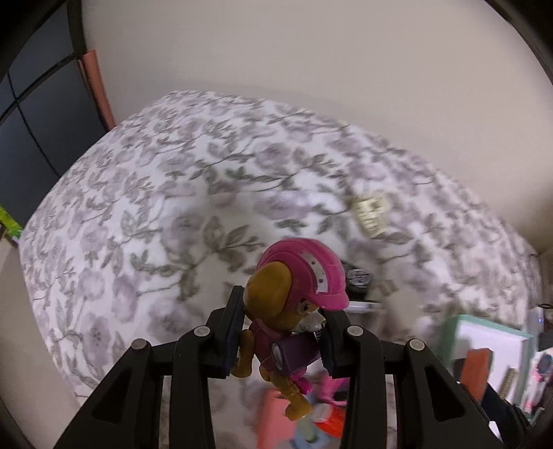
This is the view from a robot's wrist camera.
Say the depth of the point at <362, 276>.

203 millimetres

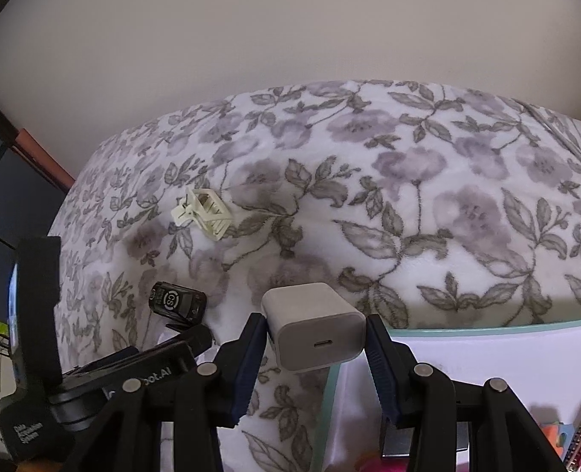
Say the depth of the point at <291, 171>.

267 millimetres

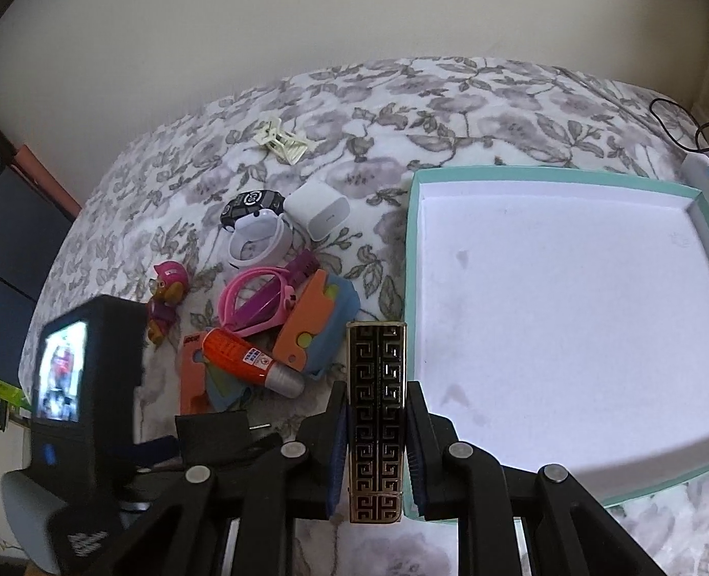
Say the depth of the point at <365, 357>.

106 millimetres

